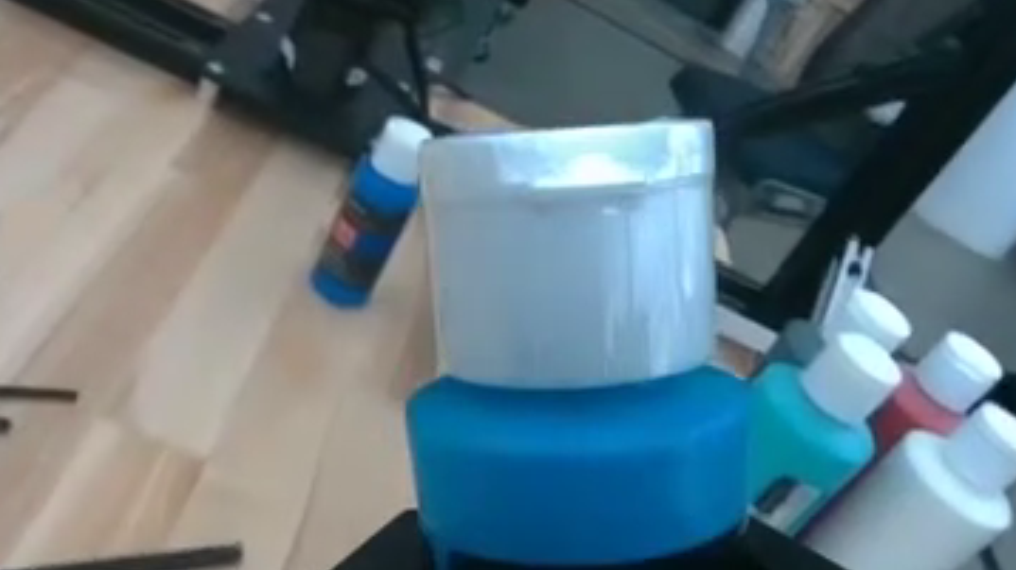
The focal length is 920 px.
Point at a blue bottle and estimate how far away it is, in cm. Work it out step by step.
Location: (580, 418)
Edges: (422, 512), (745, 508)
Apparent span = sqrt((745 - 422)^2 + (512 - 508)^2) = 323 px
True span ≈ 3.0 cm
Depth = focal length * true span / apparent span = 920 * 3.0 / 323 = 8.5 cm
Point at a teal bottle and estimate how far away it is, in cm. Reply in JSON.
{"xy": [821, 401], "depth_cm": 32.4}
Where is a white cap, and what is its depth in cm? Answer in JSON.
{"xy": [991, 449], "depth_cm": 33.8}
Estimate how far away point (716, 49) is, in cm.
410.9
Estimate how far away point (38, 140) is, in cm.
47.0
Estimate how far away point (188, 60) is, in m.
0.572
